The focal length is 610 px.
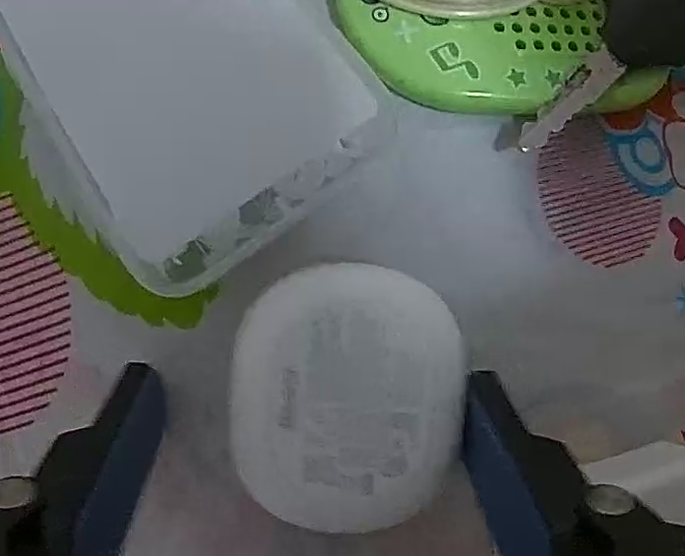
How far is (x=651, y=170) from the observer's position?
0.141 m

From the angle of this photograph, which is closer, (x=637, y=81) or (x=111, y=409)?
(x=111, y=409)

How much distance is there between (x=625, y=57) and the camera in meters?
0.130

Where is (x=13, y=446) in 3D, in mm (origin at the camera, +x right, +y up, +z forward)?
(-76, -41, 123)

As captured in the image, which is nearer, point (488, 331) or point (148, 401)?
point (148, 401)

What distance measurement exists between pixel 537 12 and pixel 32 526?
150 mm

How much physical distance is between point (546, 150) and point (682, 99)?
0.160 ft

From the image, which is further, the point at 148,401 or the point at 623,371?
the point at 623,371

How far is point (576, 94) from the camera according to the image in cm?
13.0

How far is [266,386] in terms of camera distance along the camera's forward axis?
0.110 metres

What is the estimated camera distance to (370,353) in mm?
111

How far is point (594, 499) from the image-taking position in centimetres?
8.0

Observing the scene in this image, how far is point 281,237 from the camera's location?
0.132 metres

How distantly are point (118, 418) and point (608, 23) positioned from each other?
141mm

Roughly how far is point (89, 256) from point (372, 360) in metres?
0.068

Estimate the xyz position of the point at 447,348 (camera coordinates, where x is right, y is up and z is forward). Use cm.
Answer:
(2.0, -1.4, 11.4)

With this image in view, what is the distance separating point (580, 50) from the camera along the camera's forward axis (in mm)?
134
